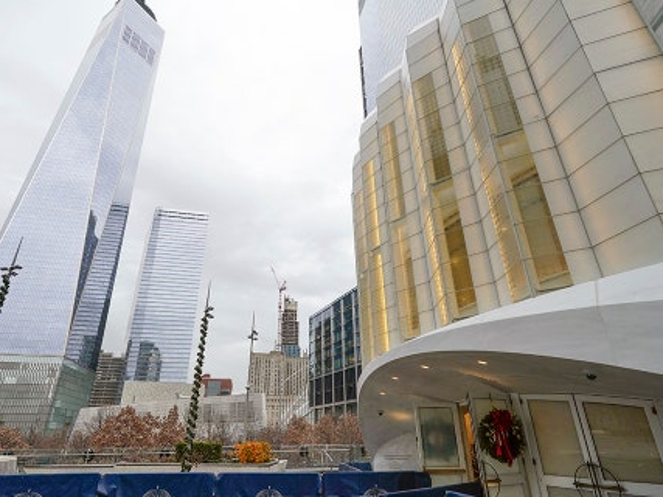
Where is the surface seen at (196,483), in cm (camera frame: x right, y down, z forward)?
(-374, 654, 1037)

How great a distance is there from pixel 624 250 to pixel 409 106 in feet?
46.0

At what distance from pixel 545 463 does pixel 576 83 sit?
967cm

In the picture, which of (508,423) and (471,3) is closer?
(508,423)

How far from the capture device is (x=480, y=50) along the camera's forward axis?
13.0 m

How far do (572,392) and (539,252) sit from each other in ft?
12.0

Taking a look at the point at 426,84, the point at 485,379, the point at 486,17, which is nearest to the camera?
the point at 485,379

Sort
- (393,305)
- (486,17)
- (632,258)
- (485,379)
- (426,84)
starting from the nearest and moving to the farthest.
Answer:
(632,258) → (485,379) → (486,17) → (426,84) → (393,305)

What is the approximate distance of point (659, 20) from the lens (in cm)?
770

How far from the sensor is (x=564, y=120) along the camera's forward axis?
9.99m

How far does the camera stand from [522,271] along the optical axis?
10863 millimetres

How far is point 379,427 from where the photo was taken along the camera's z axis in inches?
848

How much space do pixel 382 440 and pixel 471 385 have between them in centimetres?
1391

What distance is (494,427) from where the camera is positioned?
1046 centimetres

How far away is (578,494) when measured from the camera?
28.3ft

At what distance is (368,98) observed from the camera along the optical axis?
205ft

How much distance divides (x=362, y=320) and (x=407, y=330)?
272 inches

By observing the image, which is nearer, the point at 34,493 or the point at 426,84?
the point at 34,493

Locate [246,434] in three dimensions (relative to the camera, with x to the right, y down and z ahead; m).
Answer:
(-17.97, 39.28, 79.03)

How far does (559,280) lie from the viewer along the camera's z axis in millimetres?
9906

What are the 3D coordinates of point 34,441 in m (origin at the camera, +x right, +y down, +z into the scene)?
(-62.77, 40.99, 78.75)

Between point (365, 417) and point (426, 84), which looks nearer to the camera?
point (426, 84)

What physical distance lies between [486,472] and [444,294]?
19.5ft
